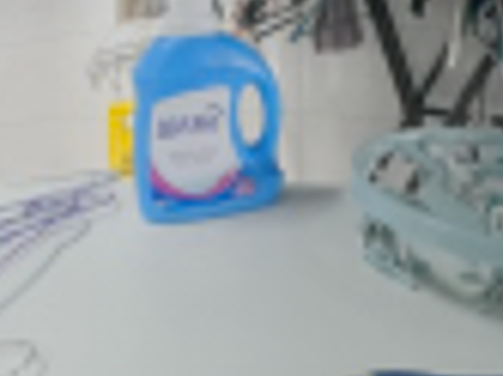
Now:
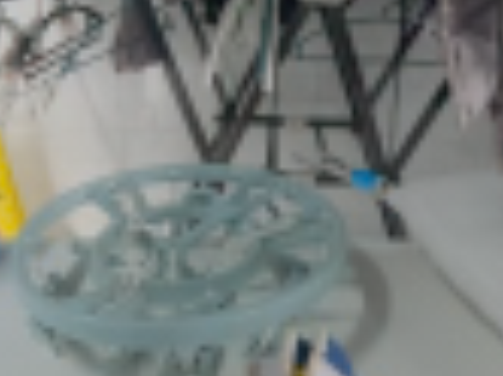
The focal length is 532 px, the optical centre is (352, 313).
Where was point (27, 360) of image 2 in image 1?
[377, 289]
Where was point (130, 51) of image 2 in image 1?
[335, 32]
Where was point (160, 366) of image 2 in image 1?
out of view
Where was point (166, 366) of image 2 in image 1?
out of view
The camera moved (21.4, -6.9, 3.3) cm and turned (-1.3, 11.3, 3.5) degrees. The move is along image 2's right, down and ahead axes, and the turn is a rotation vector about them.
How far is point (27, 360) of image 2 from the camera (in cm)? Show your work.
Match in image 1: (377, 289)
Lens distortion: too large to triangulate
Depth ~ 39.6 cm
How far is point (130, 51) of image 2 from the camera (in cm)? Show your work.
Match in image 1: (335, 32)
Lens distortion: too large to triangulate
Depth ~ 106.3 cm
